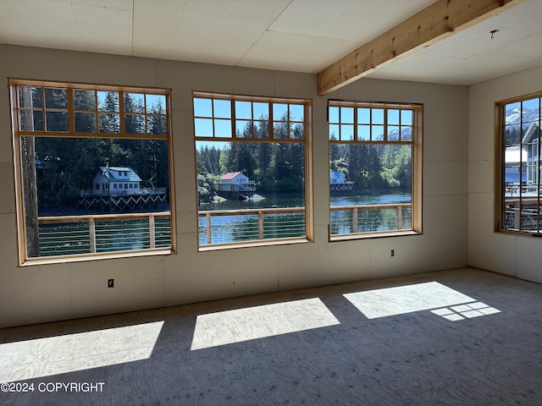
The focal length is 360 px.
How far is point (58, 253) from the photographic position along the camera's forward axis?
4.41 metres

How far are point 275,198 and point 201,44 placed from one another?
112 inches

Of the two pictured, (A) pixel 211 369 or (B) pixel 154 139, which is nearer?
(A) pixel 211 369

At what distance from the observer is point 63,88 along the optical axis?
13.7 feet

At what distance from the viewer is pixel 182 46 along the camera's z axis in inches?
159

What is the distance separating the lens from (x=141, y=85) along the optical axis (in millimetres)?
4332

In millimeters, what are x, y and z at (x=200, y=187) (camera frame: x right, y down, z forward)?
(-1006, -223, 5117)

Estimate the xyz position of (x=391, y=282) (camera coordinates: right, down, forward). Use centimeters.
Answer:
(181, 120, 539)

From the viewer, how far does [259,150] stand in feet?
19.1

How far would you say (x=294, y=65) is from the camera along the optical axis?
4754 millimetres

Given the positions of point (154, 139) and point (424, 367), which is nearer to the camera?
point (424, 367)

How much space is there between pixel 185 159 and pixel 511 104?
16.4ft

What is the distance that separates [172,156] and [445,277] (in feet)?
14.6

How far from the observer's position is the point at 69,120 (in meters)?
4.17

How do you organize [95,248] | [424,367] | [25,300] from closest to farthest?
[424,367] → [25,300] → [95,248]

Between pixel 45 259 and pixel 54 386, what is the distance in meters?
1.85

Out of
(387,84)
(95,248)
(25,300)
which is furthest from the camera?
(387,84)

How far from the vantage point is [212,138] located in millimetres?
4770

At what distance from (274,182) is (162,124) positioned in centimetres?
215

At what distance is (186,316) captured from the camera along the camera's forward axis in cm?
417

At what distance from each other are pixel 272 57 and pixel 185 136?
145 centimetres

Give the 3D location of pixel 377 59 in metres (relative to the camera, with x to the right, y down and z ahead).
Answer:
(1.14, -1.54, 3.86)

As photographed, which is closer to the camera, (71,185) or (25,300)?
(25,300)
